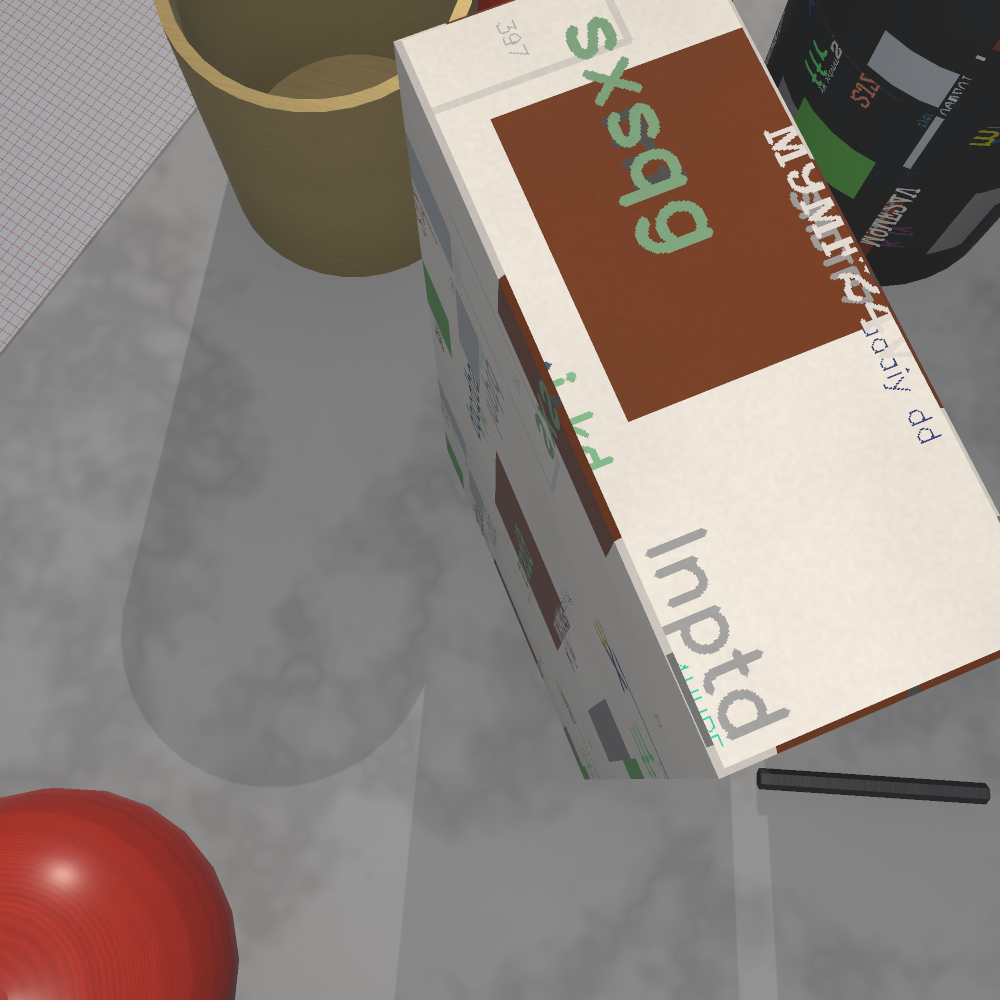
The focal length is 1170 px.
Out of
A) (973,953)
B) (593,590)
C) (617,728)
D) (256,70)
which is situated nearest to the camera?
(593,590)

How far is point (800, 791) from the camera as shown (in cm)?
28.7

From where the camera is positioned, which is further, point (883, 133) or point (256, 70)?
point (256, 70)

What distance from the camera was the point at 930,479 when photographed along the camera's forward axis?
125 millimetres

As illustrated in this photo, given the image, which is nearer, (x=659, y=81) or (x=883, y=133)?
(x=659, y=81)

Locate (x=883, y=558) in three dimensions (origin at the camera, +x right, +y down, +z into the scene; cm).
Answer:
(4.0, 0.6, 12.3)

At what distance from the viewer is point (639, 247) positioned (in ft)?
0.429

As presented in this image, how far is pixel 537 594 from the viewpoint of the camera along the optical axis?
22.5cm

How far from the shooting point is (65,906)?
0.220 meters

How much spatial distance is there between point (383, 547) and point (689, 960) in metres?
0.125

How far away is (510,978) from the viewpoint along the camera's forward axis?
10.99 inches

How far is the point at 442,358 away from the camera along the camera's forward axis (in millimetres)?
226

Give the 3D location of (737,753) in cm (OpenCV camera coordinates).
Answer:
(2.4, 2.5, 11.8)

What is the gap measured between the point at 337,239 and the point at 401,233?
0.017 m

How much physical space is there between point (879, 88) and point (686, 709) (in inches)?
6.69

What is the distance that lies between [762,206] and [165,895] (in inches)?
6.96

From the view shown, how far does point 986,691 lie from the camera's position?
29.6 centimetres
